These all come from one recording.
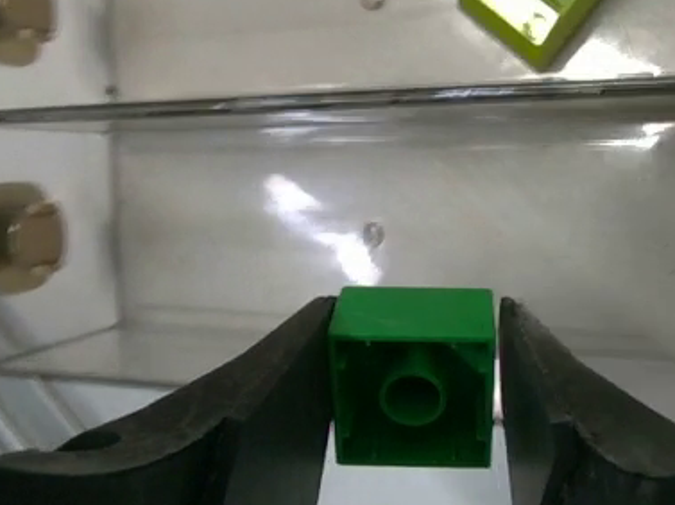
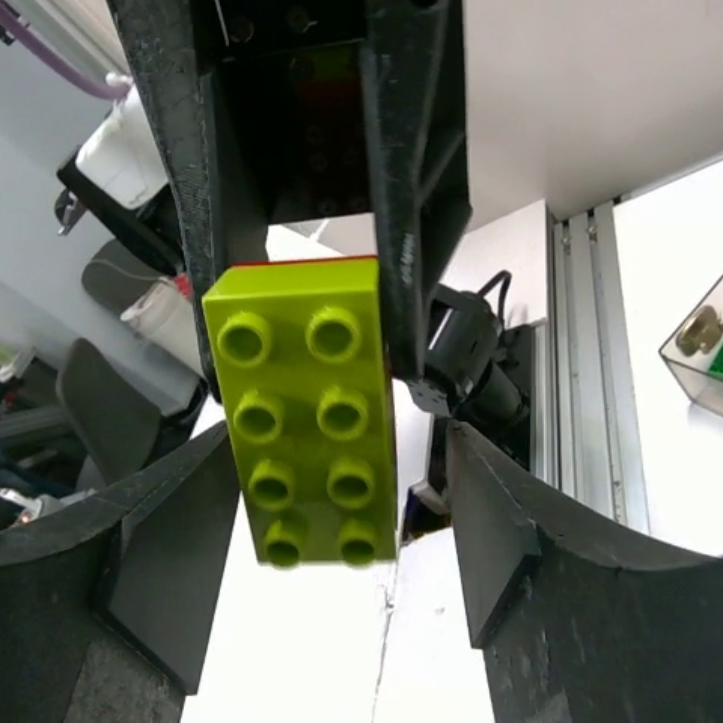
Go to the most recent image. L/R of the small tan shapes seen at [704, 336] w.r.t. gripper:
Right.
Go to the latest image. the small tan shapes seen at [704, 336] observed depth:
41.6 centimeters.
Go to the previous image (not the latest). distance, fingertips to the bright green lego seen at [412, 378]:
1.6 centimeters.
